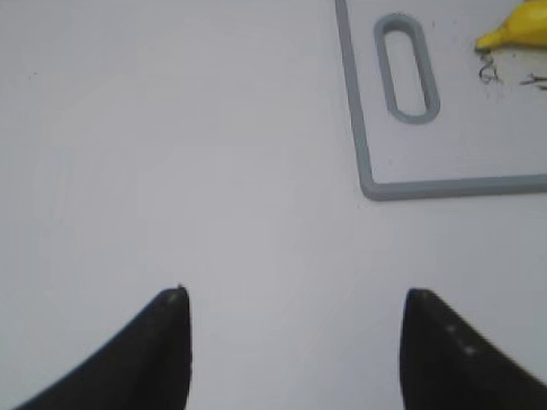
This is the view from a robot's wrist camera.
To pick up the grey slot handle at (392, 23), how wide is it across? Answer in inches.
1.5 in
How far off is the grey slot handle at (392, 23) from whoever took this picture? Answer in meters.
0.465 m
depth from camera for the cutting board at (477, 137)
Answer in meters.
0.406 m
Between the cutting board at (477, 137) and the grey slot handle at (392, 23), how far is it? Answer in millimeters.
128 mm
